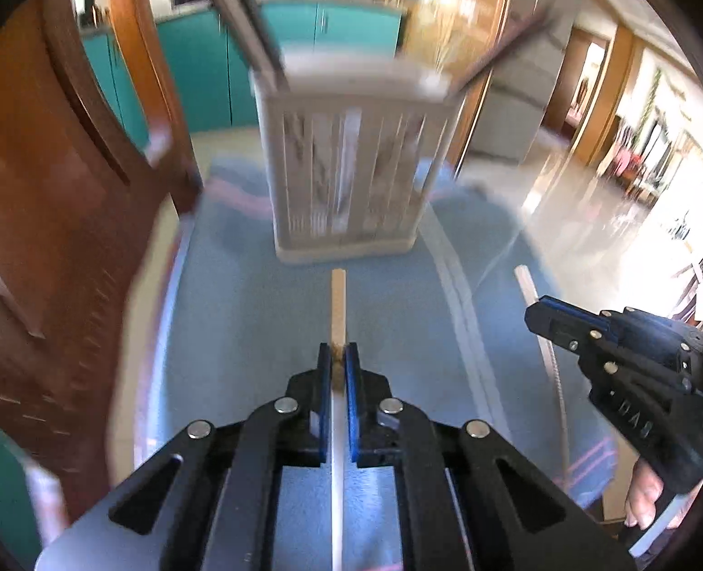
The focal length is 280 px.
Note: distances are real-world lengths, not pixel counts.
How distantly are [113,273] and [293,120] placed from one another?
5.48 inches

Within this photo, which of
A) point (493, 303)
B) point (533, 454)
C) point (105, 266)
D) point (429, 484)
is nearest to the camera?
point (429, 484)

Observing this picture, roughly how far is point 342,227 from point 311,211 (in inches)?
1.26

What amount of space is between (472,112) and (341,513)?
1.014 m

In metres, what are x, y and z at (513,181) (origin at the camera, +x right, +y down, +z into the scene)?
(1.016, -0.636, 1.437)

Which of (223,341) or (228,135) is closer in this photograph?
(223,341)

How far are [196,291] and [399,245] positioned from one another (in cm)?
18.1

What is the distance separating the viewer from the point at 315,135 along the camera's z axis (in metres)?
0.153

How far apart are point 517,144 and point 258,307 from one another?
1.985m

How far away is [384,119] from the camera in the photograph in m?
0.153

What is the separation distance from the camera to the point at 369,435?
70 mm

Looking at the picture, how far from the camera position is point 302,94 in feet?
0.424

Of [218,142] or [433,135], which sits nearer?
[433,135]

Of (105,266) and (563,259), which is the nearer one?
(105,266)

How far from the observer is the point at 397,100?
143 millimetres

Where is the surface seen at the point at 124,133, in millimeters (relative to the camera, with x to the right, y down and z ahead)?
(-153, -105, 121)

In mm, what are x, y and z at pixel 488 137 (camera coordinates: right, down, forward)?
(859, -906, 1402)

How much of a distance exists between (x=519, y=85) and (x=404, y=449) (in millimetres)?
1886

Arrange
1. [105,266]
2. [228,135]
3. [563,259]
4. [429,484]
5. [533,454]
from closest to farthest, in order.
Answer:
[429,484], [105,266], [533,454], [563,259], [228,135]

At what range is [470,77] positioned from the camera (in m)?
0.134

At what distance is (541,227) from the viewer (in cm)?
122.3

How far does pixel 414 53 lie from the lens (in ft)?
3.172

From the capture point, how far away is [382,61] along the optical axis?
17.7cm
